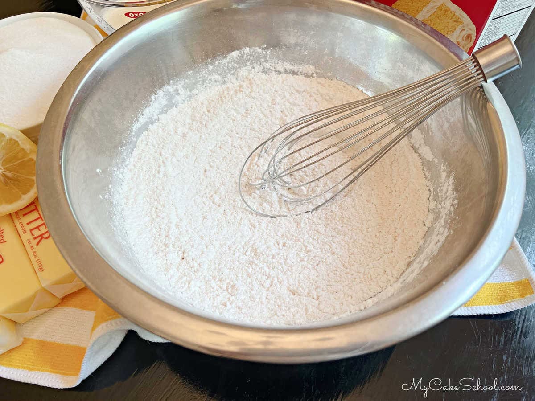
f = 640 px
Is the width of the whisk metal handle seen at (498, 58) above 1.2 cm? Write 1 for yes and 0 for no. 1
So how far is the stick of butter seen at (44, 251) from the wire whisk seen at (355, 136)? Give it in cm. 22.2
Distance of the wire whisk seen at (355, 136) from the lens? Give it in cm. 42.6
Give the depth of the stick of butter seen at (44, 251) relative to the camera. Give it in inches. 16.7
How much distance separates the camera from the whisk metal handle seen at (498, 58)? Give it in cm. 37.7
